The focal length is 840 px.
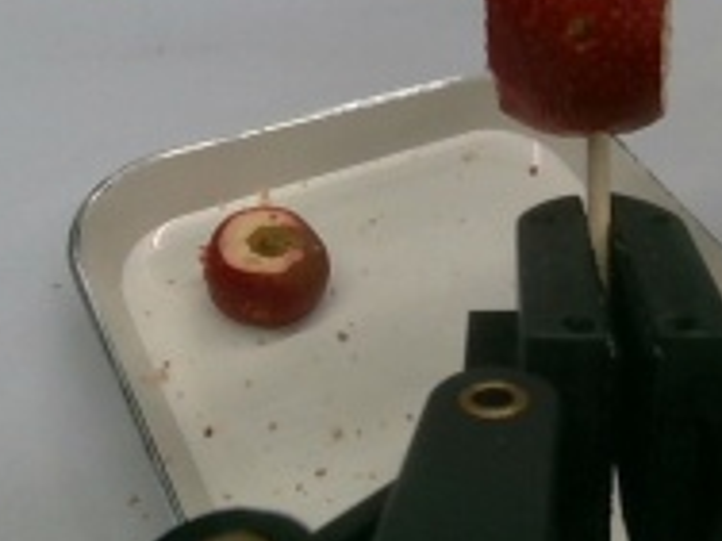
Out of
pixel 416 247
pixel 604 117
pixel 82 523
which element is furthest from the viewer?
pixel 416 247

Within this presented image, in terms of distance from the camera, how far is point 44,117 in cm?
25.8

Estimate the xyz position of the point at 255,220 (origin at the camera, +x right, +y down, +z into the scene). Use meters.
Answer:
(-0.025, -0.012, 0.210)

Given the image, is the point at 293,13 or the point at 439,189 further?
the point at 293,13

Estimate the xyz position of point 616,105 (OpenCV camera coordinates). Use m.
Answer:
(0.026, -0.017, 0.082)

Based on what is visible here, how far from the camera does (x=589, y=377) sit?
75mm

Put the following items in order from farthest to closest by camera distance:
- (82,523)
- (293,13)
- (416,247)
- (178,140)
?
1. (293,13)
2. (178,140)
3. (416,247)
4. (82,523)

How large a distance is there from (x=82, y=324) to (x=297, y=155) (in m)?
0.07

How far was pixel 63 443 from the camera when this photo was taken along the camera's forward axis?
7.62 inches

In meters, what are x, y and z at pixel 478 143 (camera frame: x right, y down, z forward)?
(0.037, -0.040, 0.259)

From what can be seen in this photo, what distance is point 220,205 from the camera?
236 mm

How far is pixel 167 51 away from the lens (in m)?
0.28

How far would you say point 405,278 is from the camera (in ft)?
0.73

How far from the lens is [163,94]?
26.8cm

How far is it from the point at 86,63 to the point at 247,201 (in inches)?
3.13

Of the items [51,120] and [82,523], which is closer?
[82,523]

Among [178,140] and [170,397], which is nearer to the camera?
[170,397]

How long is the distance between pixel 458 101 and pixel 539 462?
20.5 cm

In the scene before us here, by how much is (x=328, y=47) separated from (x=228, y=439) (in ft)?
0.49

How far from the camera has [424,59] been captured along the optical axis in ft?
0.95

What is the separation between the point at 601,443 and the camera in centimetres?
7.6

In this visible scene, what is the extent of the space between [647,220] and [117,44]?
23.0cm

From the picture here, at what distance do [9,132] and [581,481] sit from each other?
0.22 meters
